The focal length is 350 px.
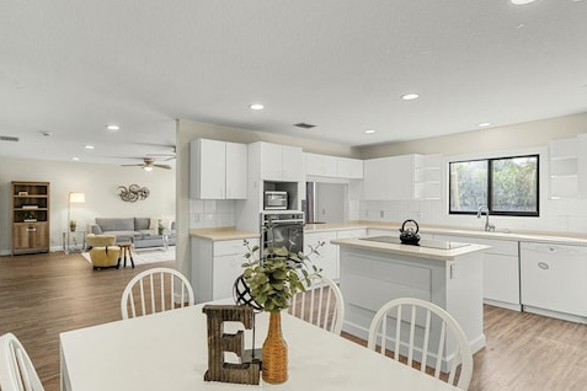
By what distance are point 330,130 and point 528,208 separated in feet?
9.39

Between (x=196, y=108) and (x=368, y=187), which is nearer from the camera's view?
(x=196, y=108)

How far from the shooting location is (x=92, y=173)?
9.30 m

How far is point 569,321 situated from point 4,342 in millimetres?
4949

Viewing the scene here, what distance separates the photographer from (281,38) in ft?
7.65

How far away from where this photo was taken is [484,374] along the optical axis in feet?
8.80

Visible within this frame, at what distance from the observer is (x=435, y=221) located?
5.69 m

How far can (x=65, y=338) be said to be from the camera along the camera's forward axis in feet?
4.64

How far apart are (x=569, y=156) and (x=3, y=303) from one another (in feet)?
23.6

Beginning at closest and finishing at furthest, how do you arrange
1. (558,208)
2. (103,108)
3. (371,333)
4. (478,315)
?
(371,333) < (478,315) < (103,108) < (558,208)

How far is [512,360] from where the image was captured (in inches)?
115

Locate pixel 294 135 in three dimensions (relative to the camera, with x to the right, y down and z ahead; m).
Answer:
(0.00, -0.93, 5.58)

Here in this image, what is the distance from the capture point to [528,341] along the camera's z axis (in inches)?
132

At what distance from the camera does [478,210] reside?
524 cm

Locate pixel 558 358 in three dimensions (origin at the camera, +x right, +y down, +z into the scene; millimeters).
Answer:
(2223, 1386, 2995)

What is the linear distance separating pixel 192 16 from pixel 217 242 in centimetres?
257

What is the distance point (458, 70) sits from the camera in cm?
293

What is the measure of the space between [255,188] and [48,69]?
2592 mm

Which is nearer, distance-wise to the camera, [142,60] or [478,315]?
[142,60]

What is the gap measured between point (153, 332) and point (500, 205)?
5091 millimetres

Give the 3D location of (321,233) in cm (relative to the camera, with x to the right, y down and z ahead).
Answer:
(41, 58, 527)

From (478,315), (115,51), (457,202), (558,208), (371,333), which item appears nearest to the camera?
(371,333)

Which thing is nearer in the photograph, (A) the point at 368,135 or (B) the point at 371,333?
(B) the point at 371,333
